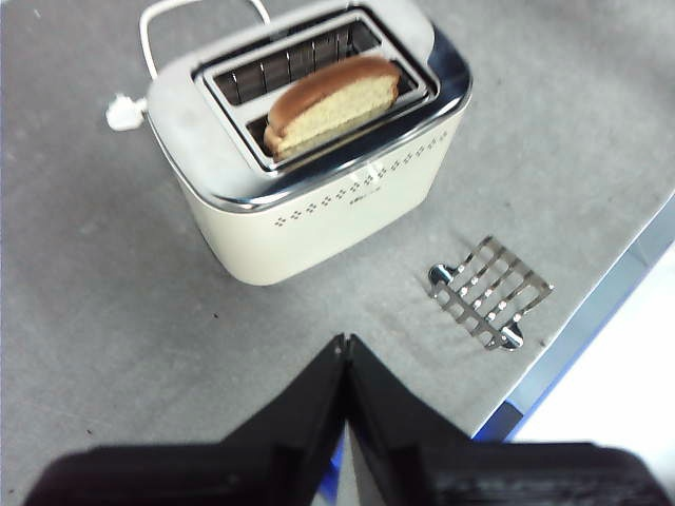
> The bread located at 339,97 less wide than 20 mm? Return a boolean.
False
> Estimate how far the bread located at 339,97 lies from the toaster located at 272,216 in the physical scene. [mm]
97 mm.
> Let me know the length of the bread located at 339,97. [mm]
108 mm.
